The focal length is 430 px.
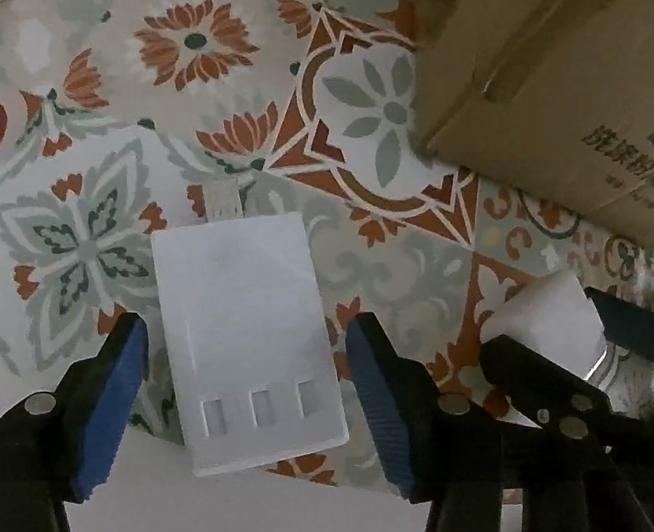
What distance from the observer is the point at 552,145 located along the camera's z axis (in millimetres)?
147

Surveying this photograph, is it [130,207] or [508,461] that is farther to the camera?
[130,207]

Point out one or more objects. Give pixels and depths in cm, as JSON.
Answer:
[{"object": "white hub", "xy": [248, 345], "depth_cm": 11.5}]

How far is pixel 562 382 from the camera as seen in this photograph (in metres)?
0.115

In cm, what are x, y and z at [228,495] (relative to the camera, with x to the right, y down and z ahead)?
(-2.9, 7.6, 12.5)

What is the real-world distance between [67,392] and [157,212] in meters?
0.079

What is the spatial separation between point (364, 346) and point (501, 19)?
0.107 metres

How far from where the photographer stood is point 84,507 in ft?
0.358

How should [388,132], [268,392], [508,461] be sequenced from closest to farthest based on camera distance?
[508,461], [268,392], [388,132]

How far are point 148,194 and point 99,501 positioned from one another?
10.8 cm

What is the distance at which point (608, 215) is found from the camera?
0.619ft

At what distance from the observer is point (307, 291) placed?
12.5 centimetres

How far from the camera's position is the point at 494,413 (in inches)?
6.31

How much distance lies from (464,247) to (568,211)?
0.254ft

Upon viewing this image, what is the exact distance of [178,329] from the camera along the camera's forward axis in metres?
0.111

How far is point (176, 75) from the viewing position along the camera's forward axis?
152mm

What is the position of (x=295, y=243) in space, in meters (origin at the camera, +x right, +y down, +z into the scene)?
(-0.009, -0.007, 0.128)

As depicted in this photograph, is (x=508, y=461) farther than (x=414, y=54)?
No
